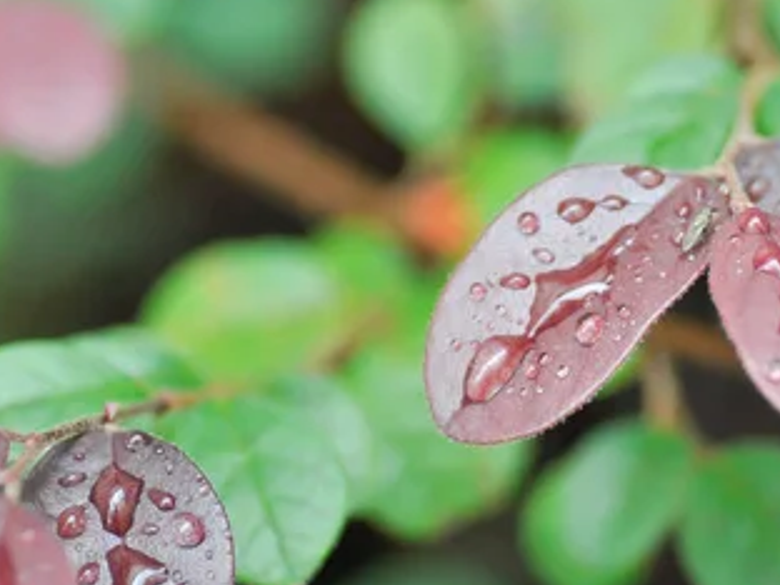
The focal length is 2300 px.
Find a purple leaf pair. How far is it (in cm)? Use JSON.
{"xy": [651, 238], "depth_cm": 22.2}
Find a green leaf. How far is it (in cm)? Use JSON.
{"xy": [68, 378], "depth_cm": 24.6}
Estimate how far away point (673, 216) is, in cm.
22.4
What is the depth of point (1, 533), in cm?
20.9
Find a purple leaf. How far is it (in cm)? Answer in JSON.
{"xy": [563, 296], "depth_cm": 22.0}
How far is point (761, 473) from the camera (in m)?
0.30
